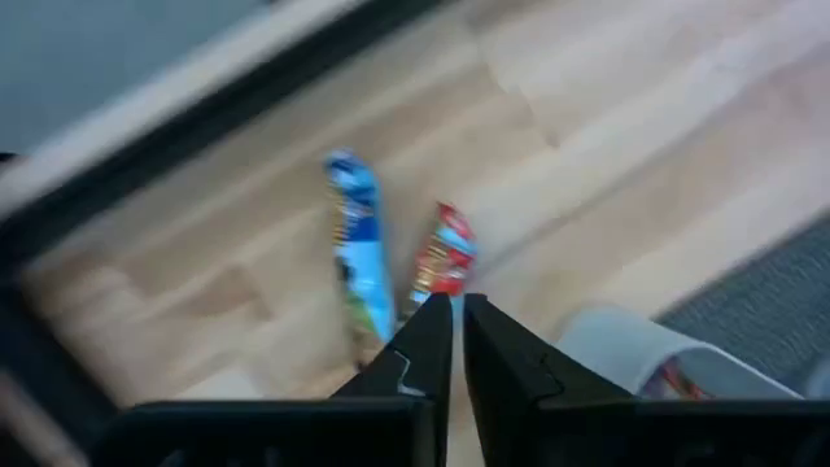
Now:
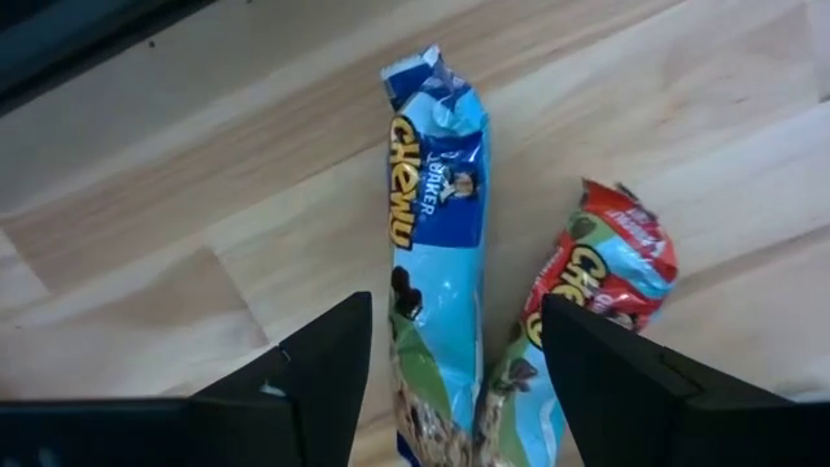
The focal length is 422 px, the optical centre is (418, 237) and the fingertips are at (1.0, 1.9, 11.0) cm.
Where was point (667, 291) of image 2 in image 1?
[474, 251]
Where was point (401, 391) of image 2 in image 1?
[350, 326]
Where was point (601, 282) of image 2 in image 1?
[447, 252]
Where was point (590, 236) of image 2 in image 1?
[439, 230]
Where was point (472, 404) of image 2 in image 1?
[387, 324]
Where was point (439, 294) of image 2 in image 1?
[362, 267]
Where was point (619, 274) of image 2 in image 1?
[454, 246]
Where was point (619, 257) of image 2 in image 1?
[453, 239]
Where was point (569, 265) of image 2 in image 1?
[431, 246]
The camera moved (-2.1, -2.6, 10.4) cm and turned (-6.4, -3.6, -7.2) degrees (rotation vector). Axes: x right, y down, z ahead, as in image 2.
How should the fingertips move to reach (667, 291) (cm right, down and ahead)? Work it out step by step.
In image 1: (474, 251)
Lens distortion: small
With the camera's turn undone = (474, 251) rotated by (6.4, 3.6, 7.2) degrees = (502, 212)
Shift in x = 502 − 667 = -165 px
Pixels from centre = 502 − 418 = 84 px
Depth = (focal length × move right − pixels from centre × move ahead) ÷ shift = (422 × (-2.1) − 84 × 10.4) ÷ (-165) = (-886.2 − 873.6) ÷ (-165) = -1759.8 ÷ (-165) = 10.7 cm
Right of the camera = (x − centre x) × depth ÷ focal length = (667 − 418) × 10.7 ÷ 422 = 6.3 cm
Down from the camera = (y − centre y) × depth ÷ focal length = (291 − 237) × 10.7 ÷ 422 = 1.4 cm
From the fingertips = (right, down, depth) − fingertips = (6.3, 1.4, 10.7) − (1.0, 1.9, 11.0) = (5.3, -0.5, -0.3) cm
Between the fingers? no
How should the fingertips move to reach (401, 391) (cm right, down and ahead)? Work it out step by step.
In image 1: (350, 326)
Lens distortion: small
With the camera's turn undone = (350, 326) rotated by (6.4, 3.6, 7.2) degrees = (370, 270)
Shift in y = 270 − 391 = -121 px
Pixels from centre = 270 − 237 = 33 px
Depth = (focal length × move down − pixels from centre × move ahead) ÷ shift = (422 × (-2.6) − 33 × 10.4) ÷ (-121) = (-1097.2 − 343.2) ÷ (-121) = -1440.4 ÷ (-121) = 11.9 cm
Right of the camera = (x − centre x) × depth ÷ focal length = (401 − 418) × 11.9 ÷ 422 = -0.5 cm
Down from the camera = (y − centre y) × depth ÷ focal length = (391 − 237) × 11.9 ÷ 422 = 4.3 cm
From the fingertips = (right, down, depth) − fingertips = (-0.5, 4.3, 11.9) − (1.0, 1.9, 11.0) = (-1.5, 2.4, 0.9) cm
Between the fingers? no
